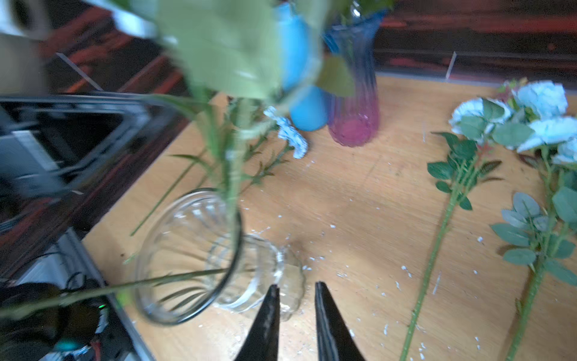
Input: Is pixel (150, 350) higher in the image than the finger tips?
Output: no
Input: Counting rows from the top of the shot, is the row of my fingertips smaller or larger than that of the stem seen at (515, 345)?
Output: smaller
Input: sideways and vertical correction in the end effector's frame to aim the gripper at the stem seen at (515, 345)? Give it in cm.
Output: 25.1 right, 17.0 down
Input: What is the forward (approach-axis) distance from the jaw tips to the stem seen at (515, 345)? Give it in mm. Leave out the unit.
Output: 64
